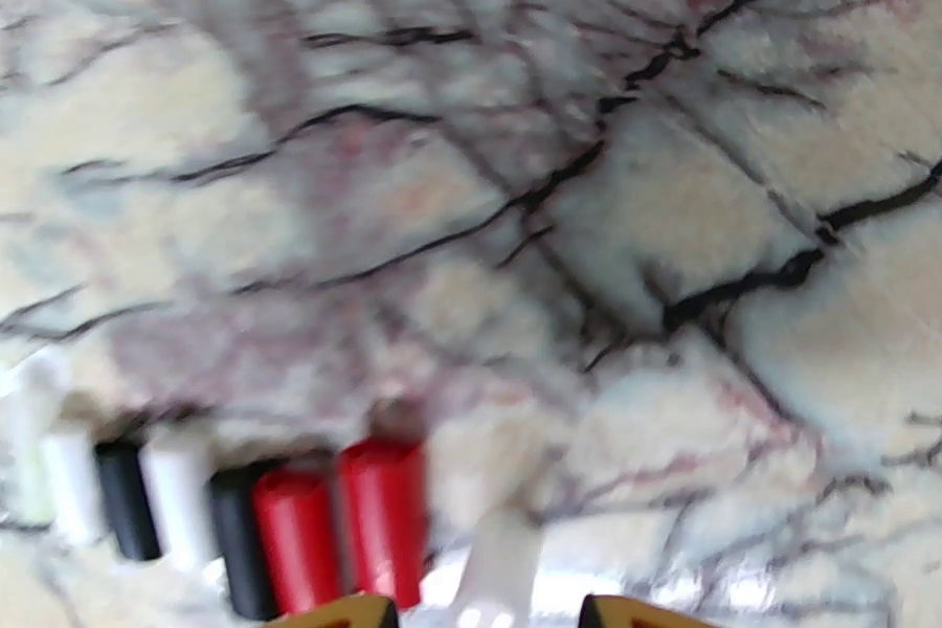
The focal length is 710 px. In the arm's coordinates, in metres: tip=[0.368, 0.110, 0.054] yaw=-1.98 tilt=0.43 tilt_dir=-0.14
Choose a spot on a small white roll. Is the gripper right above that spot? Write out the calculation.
Small white roll: at (493, 602)
Where the gripper would land: (537, 437)
Offset right in the picture ≈ -0.009 m
Offset up in the picture ≈ -0.042 m
Picture right, in the arm's axes = (cos(yaw), sin(yaw)) = (cos(-1.98), sin(-1.98)) = (-0.398, -0.917)
Picture up, in the arm's axes = (-sin(yaw), cos(yaw)) = (0.917, -0.398)
Move = offset right × picture right + offset up × picture up = -0.009 × (-0.398, -0.917) + (-0.042) × (0.917, -0.398) = (-0.035, 0.025) m
New position = tip + move = (0.368, 0.110) + (-0.035, 0.025) = (0.333, 0.135) m
Length of the move = √((-0.035)² + 0.025²) = 0.043 m
Lined up (within 0.02 m)? 0.043 ≥ 0.02, so no
